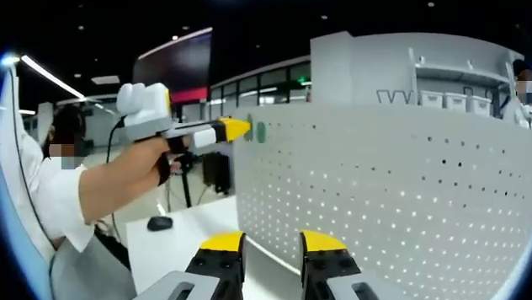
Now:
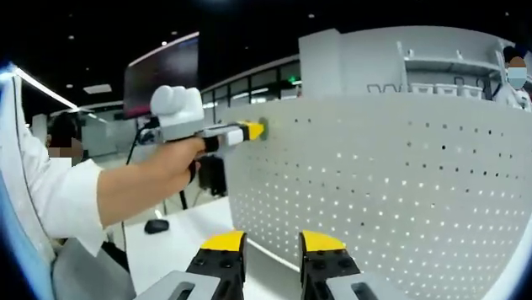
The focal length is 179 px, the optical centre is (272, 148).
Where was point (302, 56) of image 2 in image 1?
[313, 57]
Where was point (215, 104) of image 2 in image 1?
[223, 101]
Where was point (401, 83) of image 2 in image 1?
[411, 90]
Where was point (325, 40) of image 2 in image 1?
[336, 42]
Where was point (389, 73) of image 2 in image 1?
[399, 79]
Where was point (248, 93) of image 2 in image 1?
[257, 92]
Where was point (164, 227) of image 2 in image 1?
[167, 224]
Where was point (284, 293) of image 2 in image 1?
[289, 299]
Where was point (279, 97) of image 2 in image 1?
[287, 97]
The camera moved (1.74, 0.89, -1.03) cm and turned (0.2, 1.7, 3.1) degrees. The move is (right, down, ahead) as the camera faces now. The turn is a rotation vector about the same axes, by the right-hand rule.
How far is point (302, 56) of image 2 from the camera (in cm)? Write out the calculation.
Match in image 1: (313, 57)
Lens distortion: too large to triangulate
Depth ≈ 279.5 cm
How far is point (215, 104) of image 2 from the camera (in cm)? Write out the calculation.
Match in image 1: (223, 101)
Lens distortion: small
Corrected for the turn = (223, 101) rotated by (-0.2, -1.7, -3.1) degrees = (215, 104)
Parallax in x = 215 − 215 = 0 px, too small to triangulate
Depth ≈ 529.8 cm
